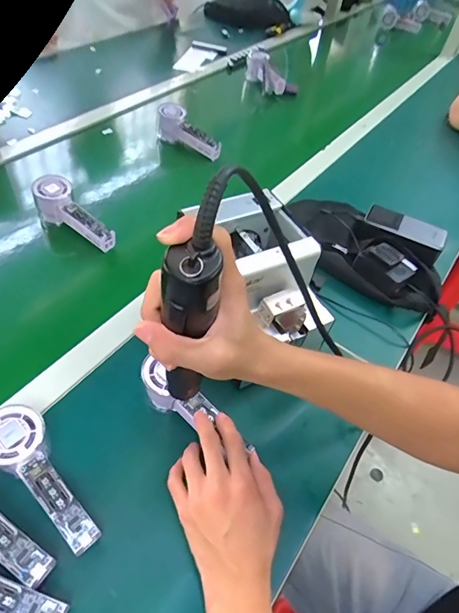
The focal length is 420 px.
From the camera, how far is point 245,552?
1.172ft

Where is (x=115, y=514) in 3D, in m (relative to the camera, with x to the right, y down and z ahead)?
(-0.111, 0.204, 0.408)

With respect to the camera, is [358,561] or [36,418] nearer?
[36,418]

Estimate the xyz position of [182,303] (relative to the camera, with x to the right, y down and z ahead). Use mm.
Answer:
(-29, -2, 257)

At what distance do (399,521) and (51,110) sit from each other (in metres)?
1.666

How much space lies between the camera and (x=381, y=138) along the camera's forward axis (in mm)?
1094

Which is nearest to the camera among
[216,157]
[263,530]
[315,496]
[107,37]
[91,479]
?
[263,530]

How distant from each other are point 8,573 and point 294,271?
34.0 cm

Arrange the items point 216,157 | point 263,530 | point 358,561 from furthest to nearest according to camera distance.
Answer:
1. point 216,157
2. point 358,561
3. point 263,530

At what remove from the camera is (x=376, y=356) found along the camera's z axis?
2.020ft

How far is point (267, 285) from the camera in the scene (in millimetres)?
467

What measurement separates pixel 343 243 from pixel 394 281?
0.348ft

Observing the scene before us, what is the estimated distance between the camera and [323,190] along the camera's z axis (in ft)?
4.351

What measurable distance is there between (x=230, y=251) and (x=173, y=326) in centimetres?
6.2

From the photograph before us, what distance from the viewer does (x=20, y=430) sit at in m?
0.391

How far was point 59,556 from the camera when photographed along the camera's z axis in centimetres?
37.8

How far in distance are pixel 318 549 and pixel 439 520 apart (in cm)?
77.2

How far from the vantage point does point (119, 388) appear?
1.494ft

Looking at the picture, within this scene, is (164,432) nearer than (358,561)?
Yes

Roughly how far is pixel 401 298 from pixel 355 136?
59.8 centimetres

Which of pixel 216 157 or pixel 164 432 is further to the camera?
pixel 216 157

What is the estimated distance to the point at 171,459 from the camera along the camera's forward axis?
446 mm

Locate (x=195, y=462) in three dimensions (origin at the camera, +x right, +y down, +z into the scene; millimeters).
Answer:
(-33, 150, 401)
